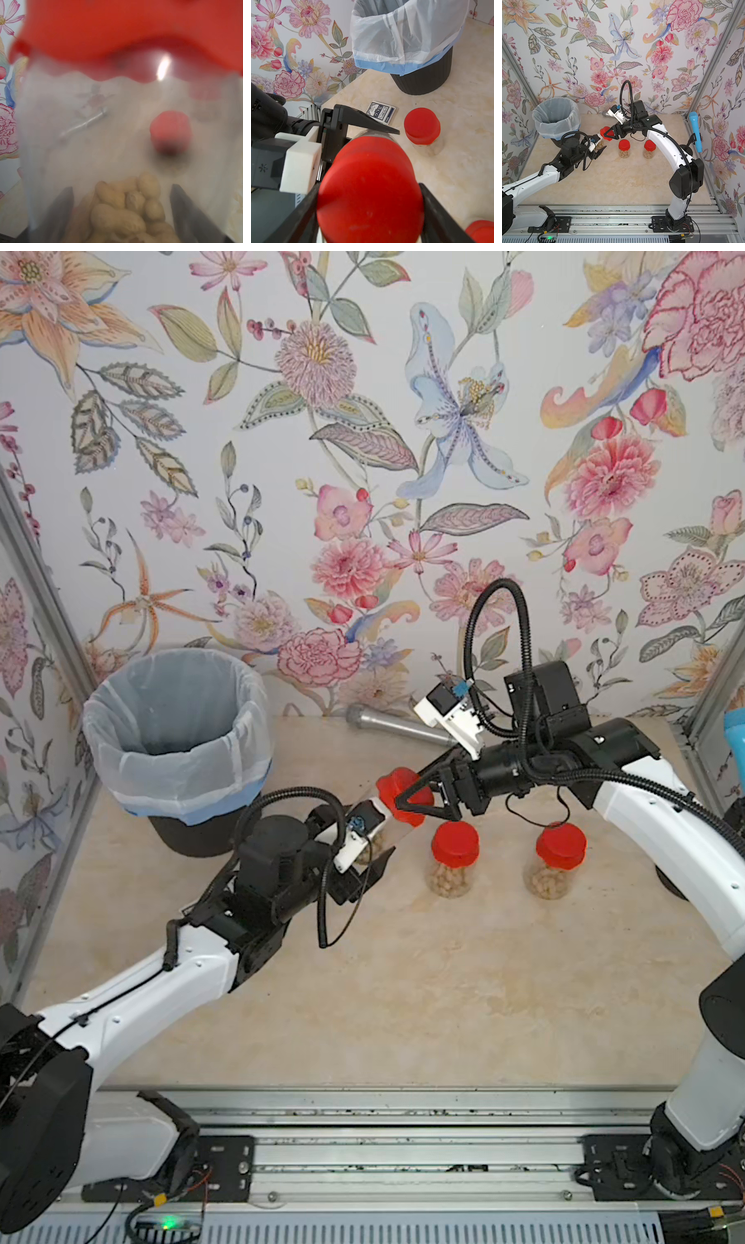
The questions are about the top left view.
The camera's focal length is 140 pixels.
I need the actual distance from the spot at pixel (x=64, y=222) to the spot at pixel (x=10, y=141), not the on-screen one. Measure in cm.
44.9 cm
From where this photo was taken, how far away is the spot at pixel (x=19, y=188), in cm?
43.9 cm
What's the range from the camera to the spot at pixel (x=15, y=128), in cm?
41.6 cm
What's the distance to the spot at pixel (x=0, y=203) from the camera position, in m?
0.425 m
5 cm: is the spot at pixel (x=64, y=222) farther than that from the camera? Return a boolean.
true
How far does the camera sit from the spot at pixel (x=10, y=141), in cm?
41.7 cm
